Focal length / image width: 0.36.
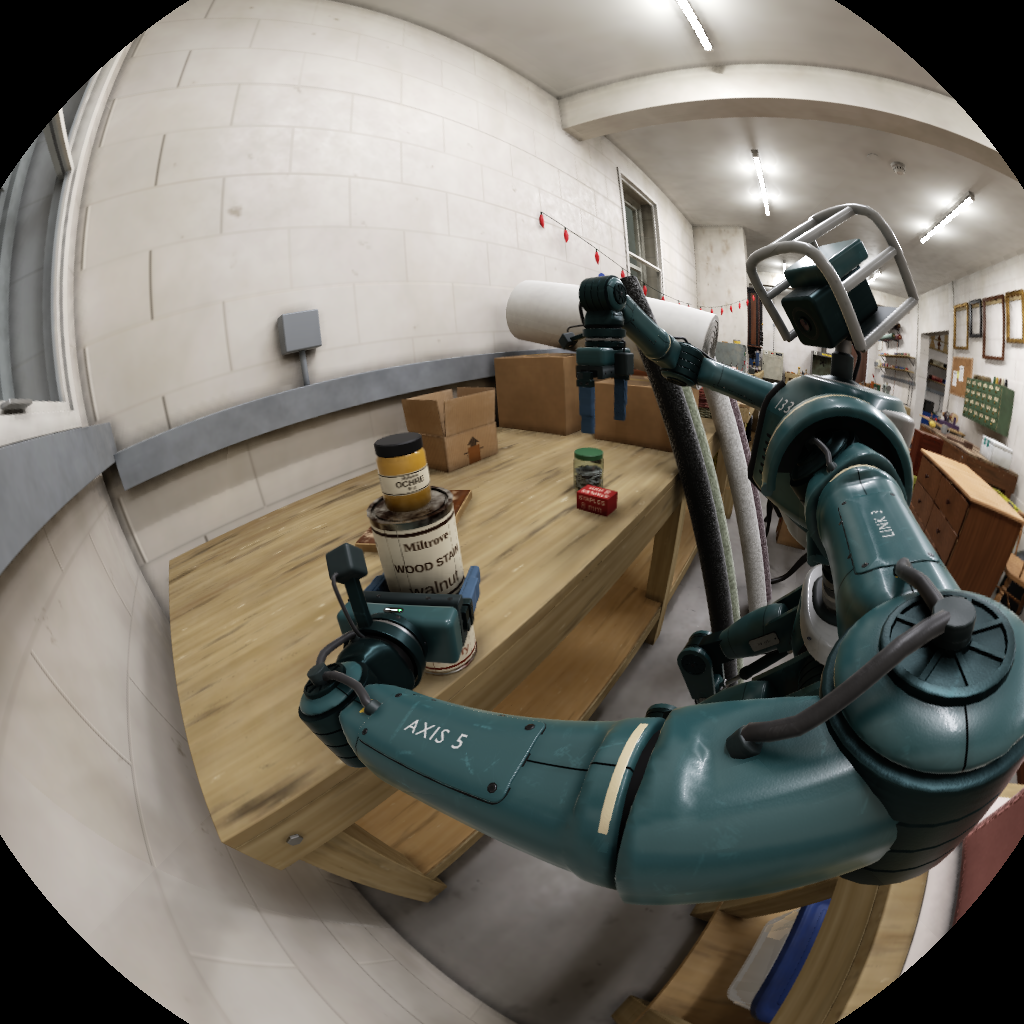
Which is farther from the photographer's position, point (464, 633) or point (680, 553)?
point (680, 553)

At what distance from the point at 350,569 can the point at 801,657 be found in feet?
2.283

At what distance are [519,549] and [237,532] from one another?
76.8 cm

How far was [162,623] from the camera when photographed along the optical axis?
664mm

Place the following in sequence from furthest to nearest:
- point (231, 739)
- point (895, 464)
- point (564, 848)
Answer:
point (231, 739)
point (895, 464)
point (564, 848)

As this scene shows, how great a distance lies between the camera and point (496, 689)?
47.7cm

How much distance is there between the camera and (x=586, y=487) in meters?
0.789

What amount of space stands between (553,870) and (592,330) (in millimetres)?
1309

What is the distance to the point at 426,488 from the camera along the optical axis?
1.109ft

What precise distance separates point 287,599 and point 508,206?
1836 mm

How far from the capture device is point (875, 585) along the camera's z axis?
0.097m

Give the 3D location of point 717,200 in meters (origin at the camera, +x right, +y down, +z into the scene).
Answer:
(2.254, -3.417, 2.500)

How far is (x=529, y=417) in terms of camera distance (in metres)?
1.418

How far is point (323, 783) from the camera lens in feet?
0.881

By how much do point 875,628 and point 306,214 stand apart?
1402mm

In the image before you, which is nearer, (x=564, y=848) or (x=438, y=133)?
(x=564, y=848)

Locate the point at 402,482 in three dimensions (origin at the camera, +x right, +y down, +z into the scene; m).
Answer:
(-0.098, -0.027, 0.318)

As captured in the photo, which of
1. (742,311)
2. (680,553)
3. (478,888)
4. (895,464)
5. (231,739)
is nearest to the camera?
(895,464)

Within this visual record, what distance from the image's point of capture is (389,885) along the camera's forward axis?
425mm

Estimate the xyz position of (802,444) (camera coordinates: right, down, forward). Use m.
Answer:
(0.326, -0.076, 0.314)

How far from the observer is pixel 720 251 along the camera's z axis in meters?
3.422

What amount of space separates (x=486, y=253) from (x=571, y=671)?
5.605 ft

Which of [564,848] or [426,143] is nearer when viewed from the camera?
[564,848]
